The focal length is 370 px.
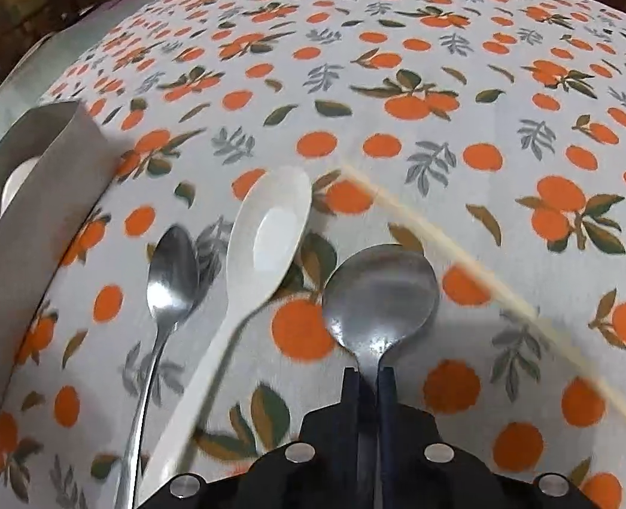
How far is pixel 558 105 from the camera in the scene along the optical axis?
187mm

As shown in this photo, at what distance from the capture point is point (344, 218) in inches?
6.47

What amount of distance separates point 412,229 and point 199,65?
244 mm

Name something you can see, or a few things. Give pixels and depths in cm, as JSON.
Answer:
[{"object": "white plastic spoon", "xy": [269, 241], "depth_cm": 15.4}, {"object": "smaller steel spoon", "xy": [171, 276], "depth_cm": 15.0}, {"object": "large steel spoon", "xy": [380, 288], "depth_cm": 13.4}, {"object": "pale chopstick", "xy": [507, 292], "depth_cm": 13.2}]

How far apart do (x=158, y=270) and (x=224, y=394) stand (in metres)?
0.061

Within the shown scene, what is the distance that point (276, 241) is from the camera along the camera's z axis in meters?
0.152

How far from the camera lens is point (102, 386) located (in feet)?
0.474

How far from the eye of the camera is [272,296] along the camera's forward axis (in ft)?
0.495

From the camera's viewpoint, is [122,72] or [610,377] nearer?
[610,377]

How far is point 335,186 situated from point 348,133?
40 millimetres

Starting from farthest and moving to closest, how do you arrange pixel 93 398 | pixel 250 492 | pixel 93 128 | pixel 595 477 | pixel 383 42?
1. pixel 383 42
2. pixel 93 128
3. pixel 93 398
4. pixel 595 477
5. pixel 250 492

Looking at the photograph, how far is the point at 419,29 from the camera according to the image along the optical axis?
0.255 metres

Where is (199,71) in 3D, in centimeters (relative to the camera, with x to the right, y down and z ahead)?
(-9.9, -15.3, 27.2)

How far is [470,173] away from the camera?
0.166 m

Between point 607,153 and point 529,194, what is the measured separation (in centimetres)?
7.5

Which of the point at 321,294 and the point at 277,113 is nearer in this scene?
the point at 321,294

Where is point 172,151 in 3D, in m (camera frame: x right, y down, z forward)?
(-0.090, -0.066, 0.217)

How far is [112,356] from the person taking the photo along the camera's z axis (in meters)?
0.152
